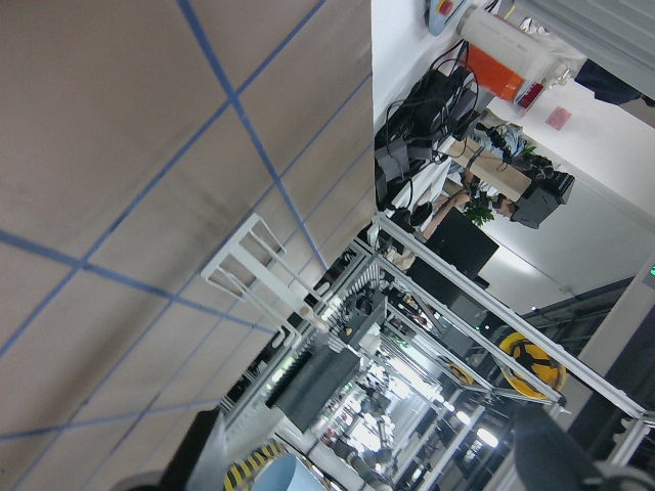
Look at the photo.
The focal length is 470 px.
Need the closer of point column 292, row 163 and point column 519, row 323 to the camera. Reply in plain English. Point column 292, row 163, I think.
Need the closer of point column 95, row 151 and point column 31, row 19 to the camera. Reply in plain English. Point column 31, row 19, I think.
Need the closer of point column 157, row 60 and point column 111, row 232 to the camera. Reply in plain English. Point column 157, row 60, I think.
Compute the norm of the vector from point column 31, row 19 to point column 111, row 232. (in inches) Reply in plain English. 9.7 in
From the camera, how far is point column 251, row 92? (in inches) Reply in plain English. 21.6 in.
